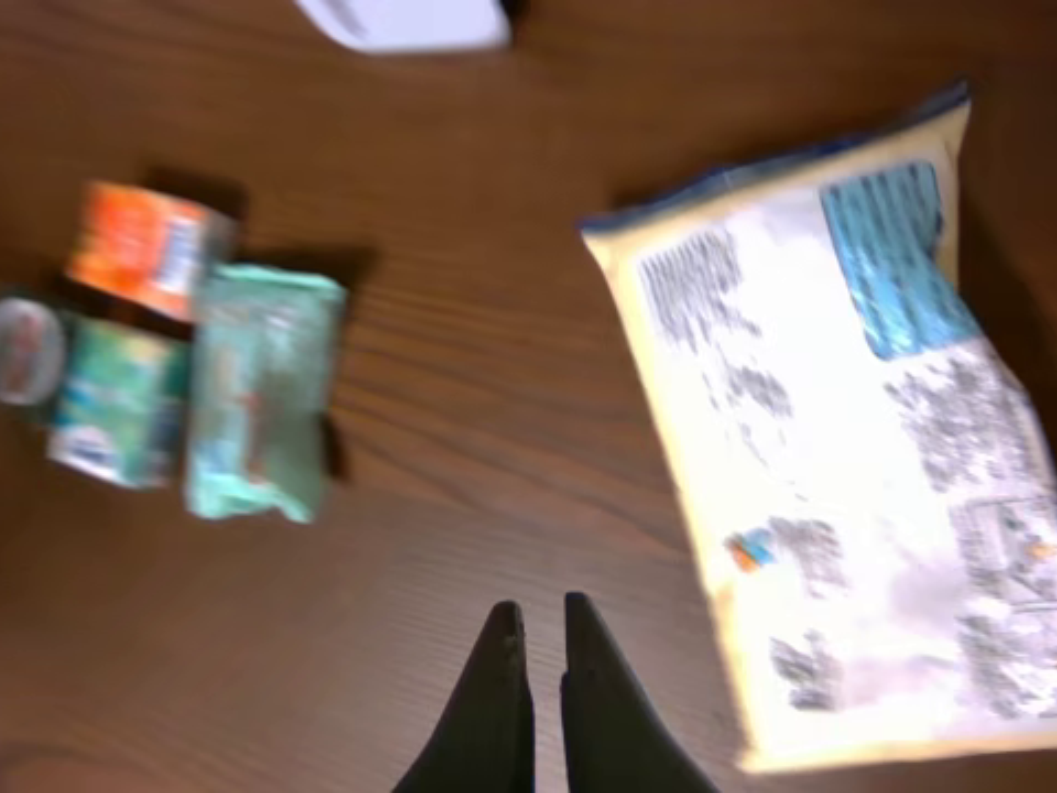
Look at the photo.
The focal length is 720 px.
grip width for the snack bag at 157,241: 53mm
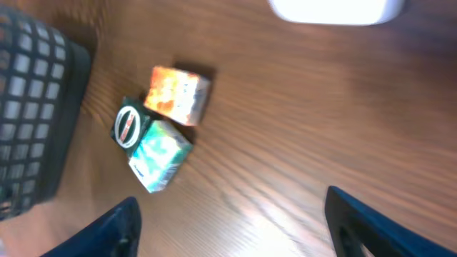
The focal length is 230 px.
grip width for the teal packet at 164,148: 56mm
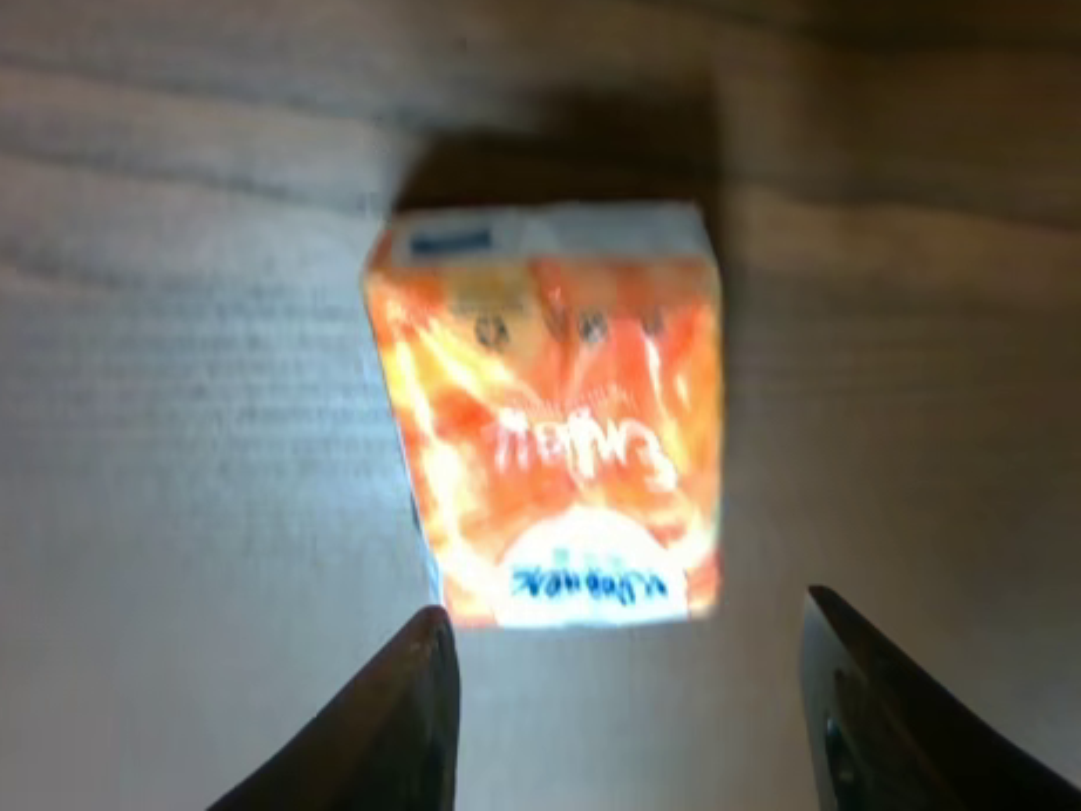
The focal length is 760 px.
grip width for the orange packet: 50mm
